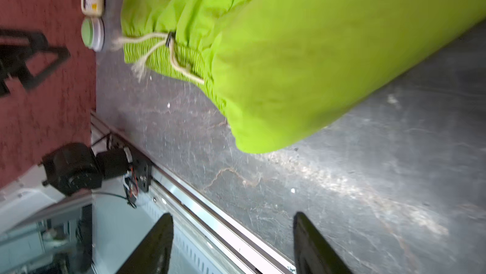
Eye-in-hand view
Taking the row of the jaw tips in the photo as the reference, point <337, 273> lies below it.
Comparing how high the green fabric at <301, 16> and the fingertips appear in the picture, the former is higher.
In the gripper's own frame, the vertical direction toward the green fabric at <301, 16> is up.
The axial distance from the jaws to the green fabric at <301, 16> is 11.4cm.
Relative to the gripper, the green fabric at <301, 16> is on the right.
